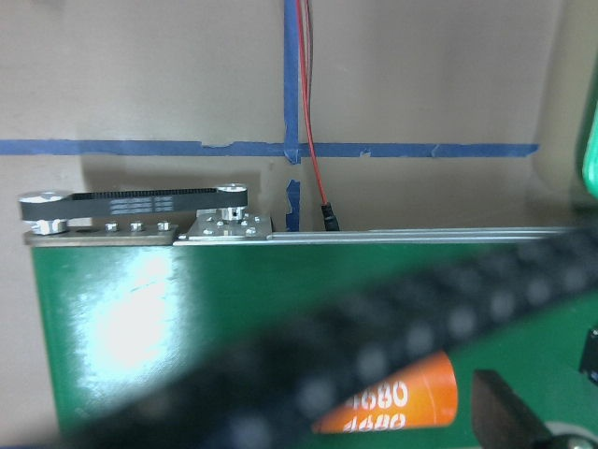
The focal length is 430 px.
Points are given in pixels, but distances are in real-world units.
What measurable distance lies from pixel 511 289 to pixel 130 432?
16.1 cm

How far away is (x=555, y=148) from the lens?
12.92 inches

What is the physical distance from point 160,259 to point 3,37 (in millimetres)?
176

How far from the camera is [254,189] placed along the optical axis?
0.312 meters

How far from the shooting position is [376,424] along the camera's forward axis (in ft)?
0.742

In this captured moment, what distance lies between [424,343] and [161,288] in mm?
158

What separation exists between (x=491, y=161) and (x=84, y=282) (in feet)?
0.945

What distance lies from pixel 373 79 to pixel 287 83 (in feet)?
0.197

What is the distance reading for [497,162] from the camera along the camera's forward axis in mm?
326

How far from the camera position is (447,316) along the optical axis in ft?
0.537

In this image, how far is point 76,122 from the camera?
0.288 m

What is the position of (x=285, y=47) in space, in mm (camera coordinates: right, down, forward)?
(-11, -120, 290)

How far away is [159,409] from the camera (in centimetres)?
12.1

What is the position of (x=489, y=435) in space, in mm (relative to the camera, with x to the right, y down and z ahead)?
(54, 61, 125)

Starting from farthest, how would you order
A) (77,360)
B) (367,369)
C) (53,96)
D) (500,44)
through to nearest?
1. (500,44)
2. (53,96)
3. (77,360)
4. (367,369)

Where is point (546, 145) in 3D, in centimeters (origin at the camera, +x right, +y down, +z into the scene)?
(18.5, -6.1, 32.7)

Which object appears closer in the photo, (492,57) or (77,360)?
(77,360)

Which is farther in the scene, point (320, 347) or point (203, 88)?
point (203, 88)

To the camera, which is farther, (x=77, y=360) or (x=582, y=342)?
(x=582, y=342)

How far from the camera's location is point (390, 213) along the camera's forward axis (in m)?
0.327

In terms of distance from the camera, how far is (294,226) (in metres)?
0.322

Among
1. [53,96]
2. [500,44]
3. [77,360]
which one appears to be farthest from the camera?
[500,44]

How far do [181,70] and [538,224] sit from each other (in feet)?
0.953
